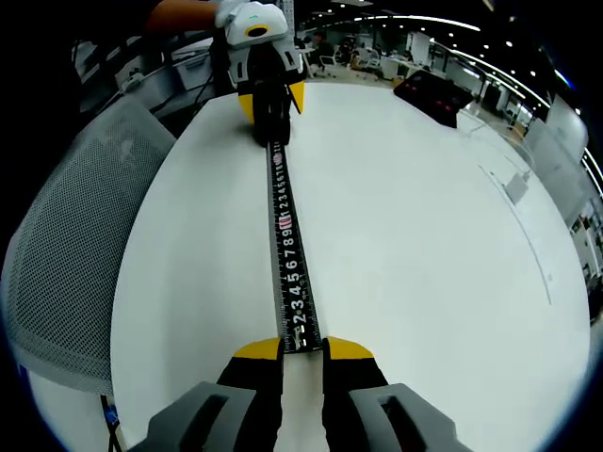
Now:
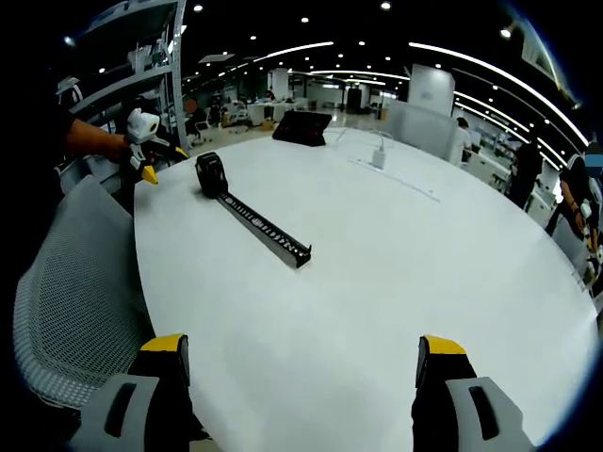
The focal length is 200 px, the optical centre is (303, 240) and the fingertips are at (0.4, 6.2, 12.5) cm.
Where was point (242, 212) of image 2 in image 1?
[279, 184]
